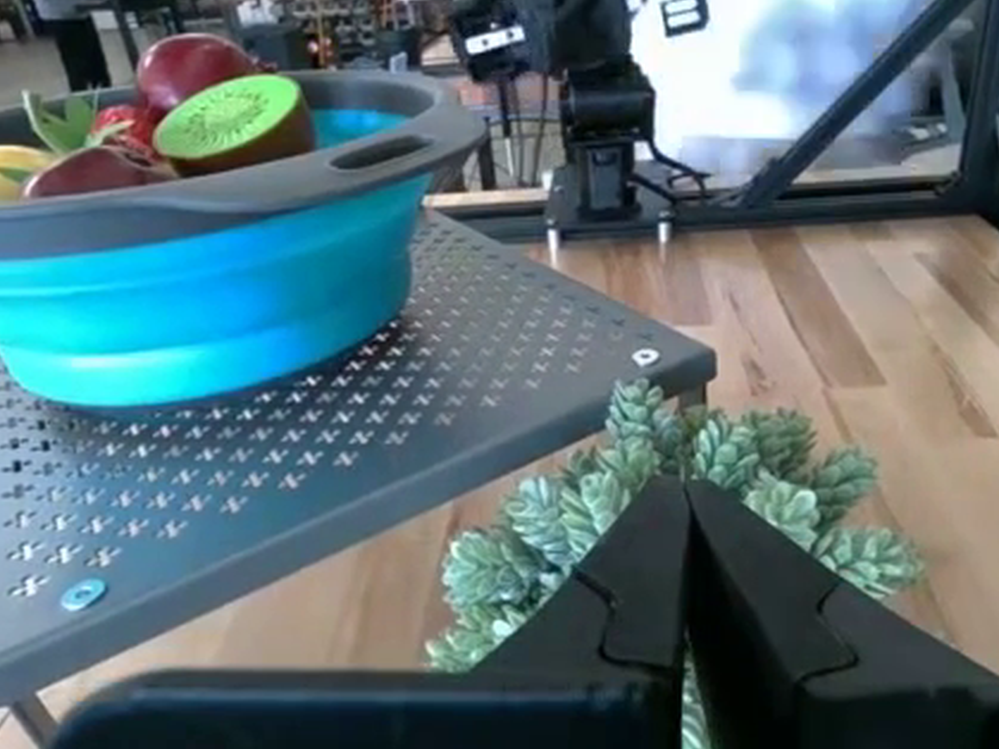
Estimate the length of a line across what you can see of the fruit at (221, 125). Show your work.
Real span: about 5.7 cm
Edges: (152, 141), (308, 107)
Span in the image = sqrt((308 - 152)^2 + (141 - 107)^2) = 160 px
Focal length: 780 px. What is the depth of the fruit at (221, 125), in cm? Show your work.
Distance = focal length * real span / span in the image = 780 * 5.7 / 160 = 27.8 cm
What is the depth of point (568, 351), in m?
0.29
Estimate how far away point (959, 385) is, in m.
0.52
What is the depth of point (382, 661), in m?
0.35
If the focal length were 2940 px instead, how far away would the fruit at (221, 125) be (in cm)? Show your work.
Distance = focal length * real span / span in the image = 2940 * 5.7 / 160 = 104.7 cm
